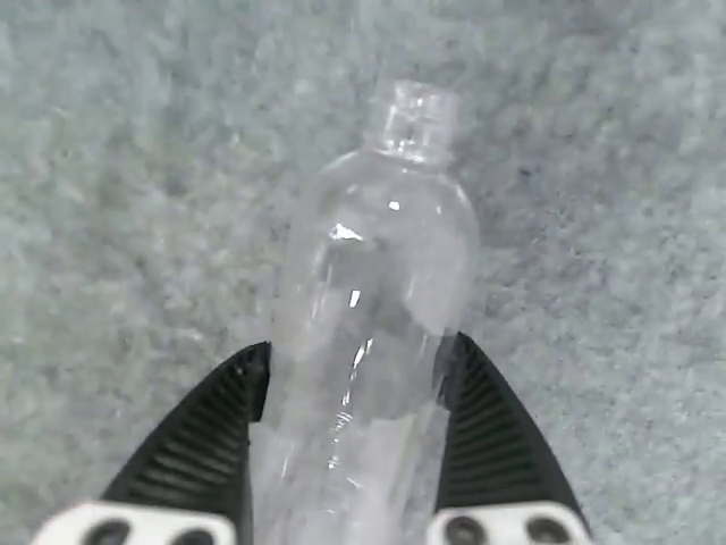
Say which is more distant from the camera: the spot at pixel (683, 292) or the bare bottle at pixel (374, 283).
spot at pixel (683, 292)
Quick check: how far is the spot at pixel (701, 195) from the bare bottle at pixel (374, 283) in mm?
98
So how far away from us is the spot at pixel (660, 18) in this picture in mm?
132
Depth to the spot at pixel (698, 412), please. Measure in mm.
166
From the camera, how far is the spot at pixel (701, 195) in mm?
147
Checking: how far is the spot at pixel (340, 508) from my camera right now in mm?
148
